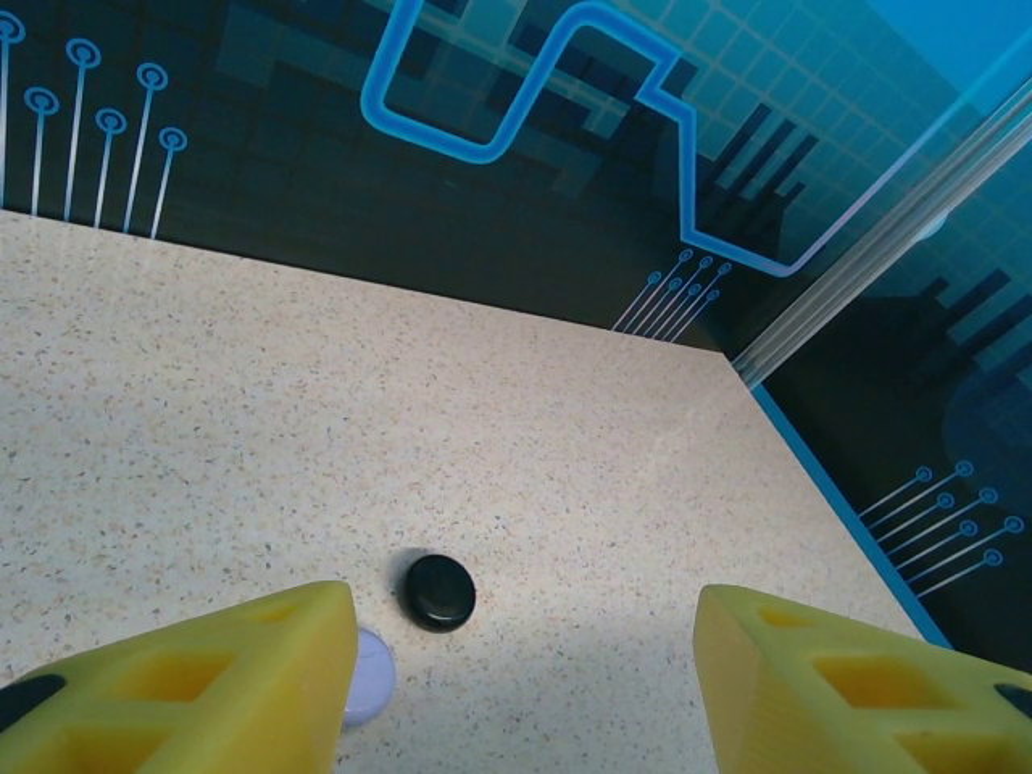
How much is the width of the black round case?
Roughly 48 millimetres.
